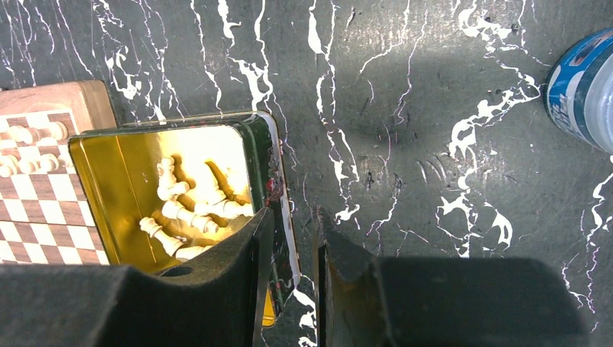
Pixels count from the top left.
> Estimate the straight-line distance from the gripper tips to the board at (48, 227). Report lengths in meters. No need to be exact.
Approximately 0.35 m.
